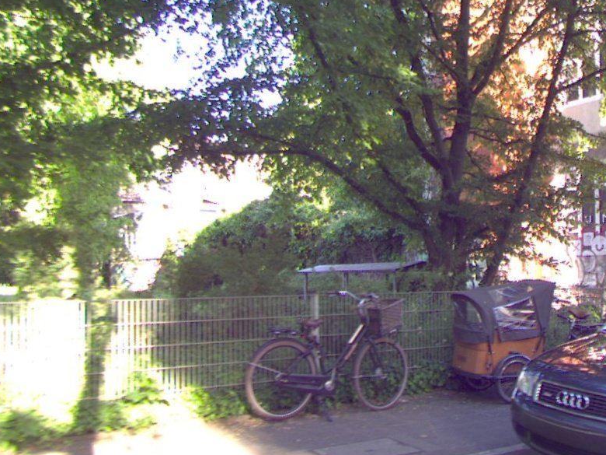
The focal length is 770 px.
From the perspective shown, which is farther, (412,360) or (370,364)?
(370,364)

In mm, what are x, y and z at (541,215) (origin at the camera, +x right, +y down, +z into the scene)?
(3823, -196, 11989)

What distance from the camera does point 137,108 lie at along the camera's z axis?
10488 mm

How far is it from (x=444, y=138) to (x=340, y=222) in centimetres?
1235

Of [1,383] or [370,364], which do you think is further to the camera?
[370,364]

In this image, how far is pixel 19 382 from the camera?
7.57 metres

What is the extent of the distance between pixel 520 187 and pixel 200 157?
517cm

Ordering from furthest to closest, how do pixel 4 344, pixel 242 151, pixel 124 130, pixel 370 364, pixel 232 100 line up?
pixel 242 151, pixel 124 130, pixel 232 100, pixel 370 364, pixel 4 344

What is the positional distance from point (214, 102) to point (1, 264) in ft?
10.2

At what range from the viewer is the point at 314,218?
2772 centimetres

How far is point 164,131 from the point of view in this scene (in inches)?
406

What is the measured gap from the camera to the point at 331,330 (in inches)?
313

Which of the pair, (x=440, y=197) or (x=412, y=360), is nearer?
(x=412, y=360)

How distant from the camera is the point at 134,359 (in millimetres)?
8711

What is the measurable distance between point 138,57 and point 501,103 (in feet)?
29.8

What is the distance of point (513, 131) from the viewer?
40.8 feet

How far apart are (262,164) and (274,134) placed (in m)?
0.87

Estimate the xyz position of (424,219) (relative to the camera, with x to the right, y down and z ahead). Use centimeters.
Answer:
(187, -12, 1161)

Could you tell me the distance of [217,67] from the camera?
10.7 metres

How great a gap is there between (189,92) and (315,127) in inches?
109

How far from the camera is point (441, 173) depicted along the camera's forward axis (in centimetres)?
1201

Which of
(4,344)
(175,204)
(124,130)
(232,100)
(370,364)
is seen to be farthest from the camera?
(175,204)

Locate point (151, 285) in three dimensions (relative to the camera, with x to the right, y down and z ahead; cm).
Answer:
(-164, 62, 872)
